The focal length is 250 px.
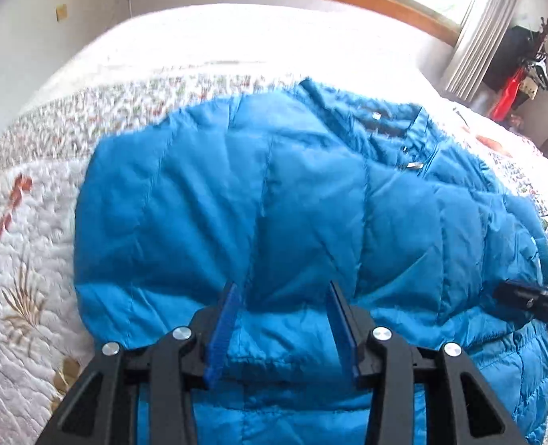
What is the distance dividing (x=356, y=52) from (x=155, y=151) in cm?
51.0

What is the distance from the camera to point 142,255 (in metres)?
0.116

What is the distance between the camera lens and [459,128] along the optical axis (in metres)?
0.319

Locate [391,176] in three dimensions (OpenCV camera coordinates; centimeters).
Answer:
(8.6, -3.4, 16.3)

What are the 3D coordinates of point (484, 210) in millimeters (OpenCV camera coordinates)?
(211, -14, 180)

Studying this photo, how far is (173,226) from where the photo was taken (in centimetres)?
12.4

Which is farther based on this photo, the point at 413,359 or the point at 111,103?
the point at 111,103

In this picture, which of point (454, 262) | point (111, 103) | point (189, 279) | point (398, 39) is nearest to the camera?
point (189, 279)

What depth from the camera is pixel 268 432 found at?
3.91 inches

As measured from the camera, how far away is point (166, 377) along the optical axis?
0.053 metres

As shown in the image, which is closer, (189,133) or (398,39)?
(189,133)

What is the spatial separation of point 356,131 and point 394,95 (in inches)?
7.88

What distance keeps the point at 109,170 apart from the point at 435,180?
28.8 centimetres

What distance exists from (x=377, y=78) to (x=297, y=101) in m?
0.250

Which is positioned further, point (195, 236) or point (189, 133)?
point (189, 133)

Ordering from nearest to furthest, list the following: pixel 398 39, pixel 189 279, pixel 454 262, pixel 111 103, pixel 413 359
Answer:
pixel 413 359, pixel 189 279, pixel 454 262, pixel 111 103, pixel 398 39

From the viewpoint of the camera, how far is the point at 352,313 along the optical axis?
0.282 ft

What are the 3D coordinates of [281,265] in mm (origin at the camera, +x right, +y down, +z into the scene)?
(4, 24, 133)

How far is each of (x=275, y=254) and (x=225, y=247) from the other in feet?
0.091

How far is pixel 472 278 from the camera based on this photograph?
0.457 ft

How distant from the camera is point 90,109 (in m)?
0.255

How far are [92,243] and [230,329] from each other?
0.093m

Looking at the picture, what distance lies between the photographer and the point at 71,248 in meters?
0.161
